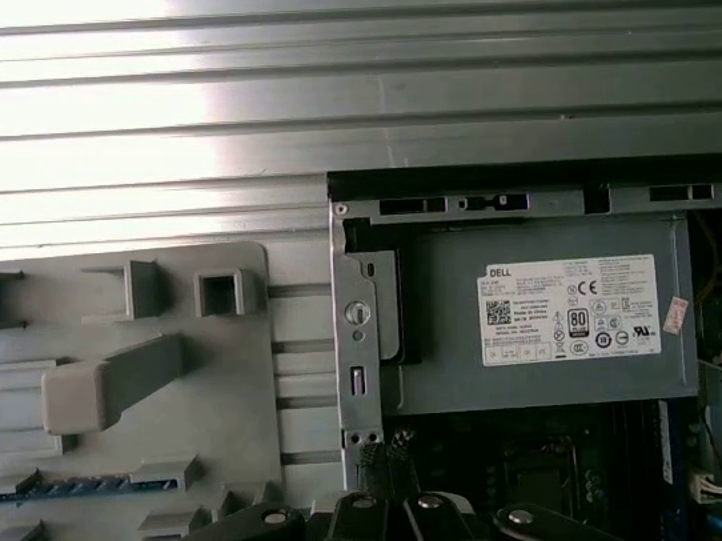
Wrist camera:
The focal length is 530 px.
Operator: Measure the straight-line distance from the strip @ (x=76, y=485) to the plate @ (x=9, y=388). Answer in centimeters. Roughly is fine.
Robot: About 8 centimeters.
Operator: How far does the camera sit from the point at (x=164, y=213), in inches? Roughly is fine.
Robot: About 15 inches.
